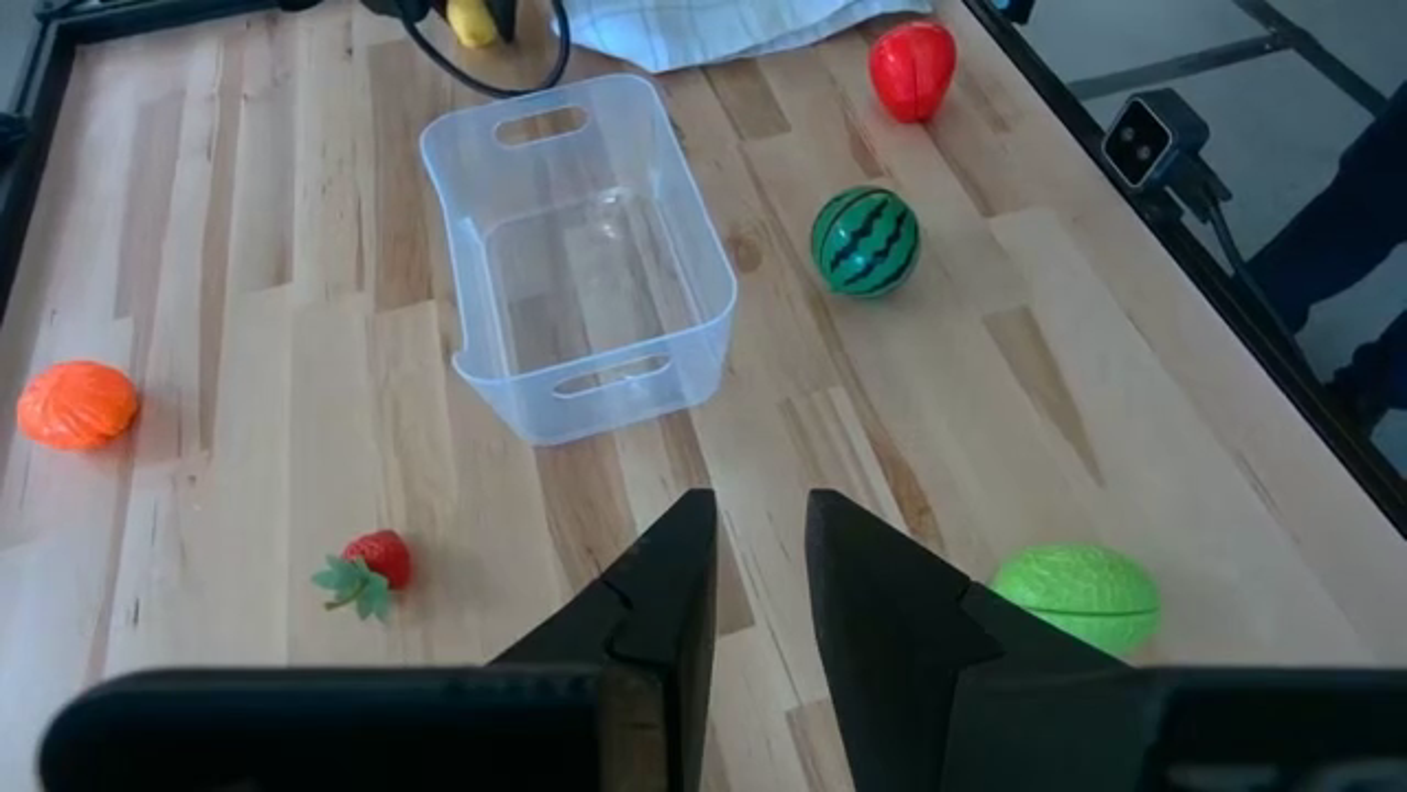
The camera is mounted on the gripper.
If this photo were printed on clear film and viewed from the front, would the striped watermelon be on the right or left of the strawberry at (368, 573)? Right
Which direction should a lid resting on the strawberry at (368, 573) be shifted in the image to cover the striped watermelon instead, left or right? Right
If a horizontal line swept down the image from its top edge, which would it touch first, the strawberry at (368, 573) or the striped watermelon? The striped watermelon
